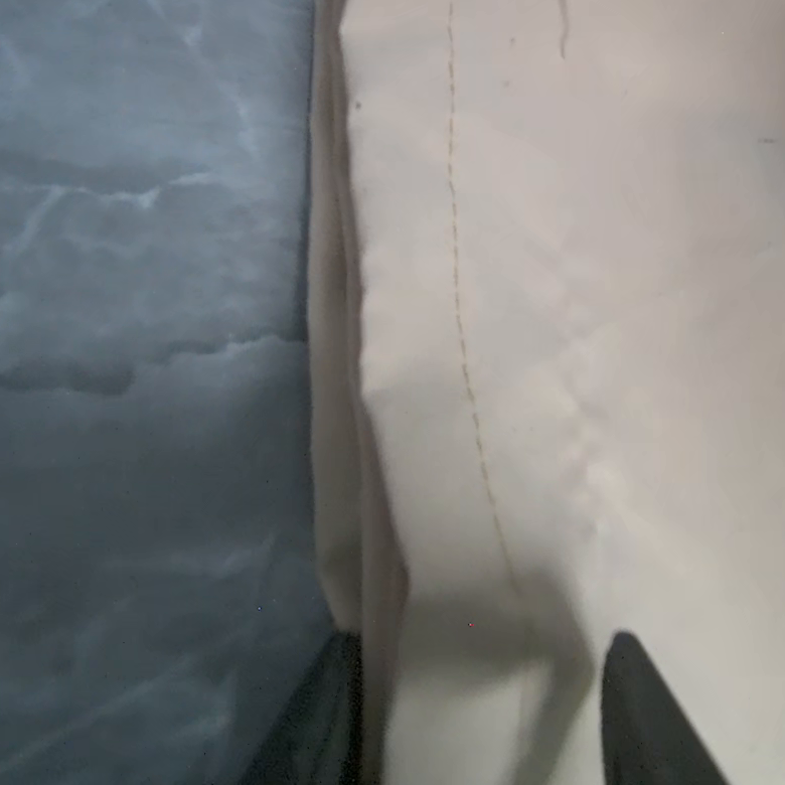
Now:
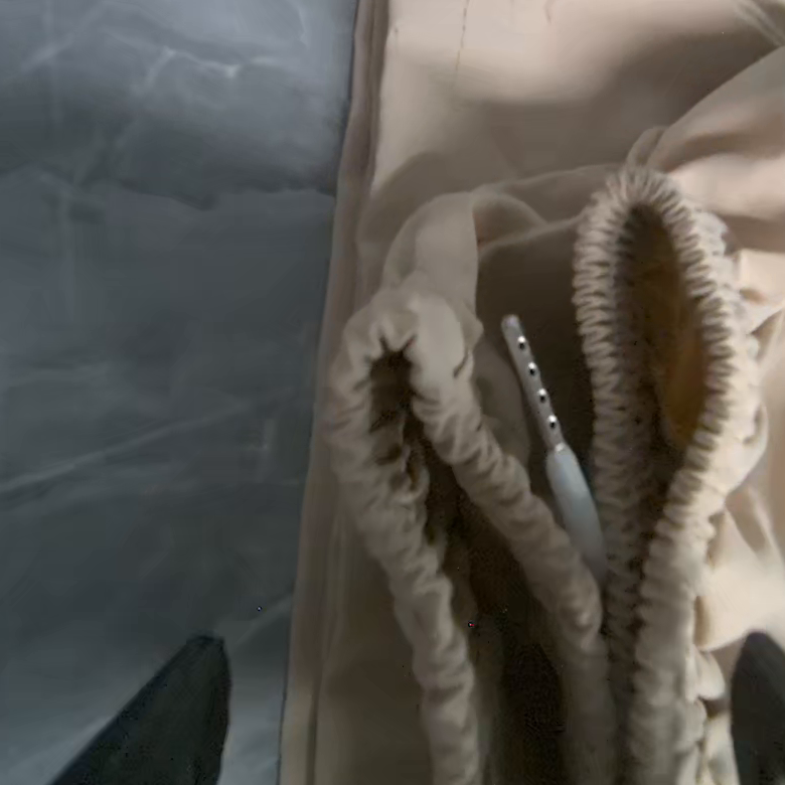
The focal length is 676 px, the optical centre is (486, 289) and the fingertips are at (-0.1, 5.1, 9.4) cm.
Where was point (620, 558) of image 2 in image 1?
out of view
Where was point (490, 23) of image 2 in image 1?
[487, 75]
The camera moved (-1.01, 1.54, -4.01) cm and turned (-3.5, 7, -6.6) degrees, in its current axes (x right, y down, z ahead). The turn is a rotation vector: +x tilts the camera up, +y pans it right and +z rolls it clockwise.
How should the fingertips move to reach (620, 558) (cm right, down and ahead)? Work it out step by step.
Same point in image 1: out of view, so can't triangulate
Depth ≈ 10.1 cm
Right of the camera ≈ 2.0 cm
Down from the camera ≈ 3.8 cm
From the fingertips = (right, down, depth) - fingertips = (2.0, 3.8, 10.1) - (-0.1, 5.1, 9.4) = (2.1, -1.3, 0.7) cm
Between the fingers? maybe
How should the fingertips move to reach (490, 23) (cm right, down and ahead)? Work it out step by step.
Same point in image 1: (487, 75)
Lens distortion: small
With the camera's turn undone = (487, 75) rotated by (3.5, -7, 6.6) degrees = (431, 24)
Shift in x = 431 - 490 = -59 px
Pixels from centre = 431 - 486 = -55 px
Depth = (focal length · move right - pixels from centre · move ahead) / shift = (676 · (-1.01) - (-55) · (-4.01)) / (-59) = (-682.76 - 220.55) / (-59) = -903.31 / (-59) = 15.3 cm
Right of the camera ≈ 0.1 cm
Down from the camera ≈ -5.6 cm
From the fingertips = (right, down, depth) - fingertips = (0.1, -5.6, 15.3) - (-0.1, 5.1, 9.4) = (0.2, -10.7, 5.9) cm
Between the fingers? no
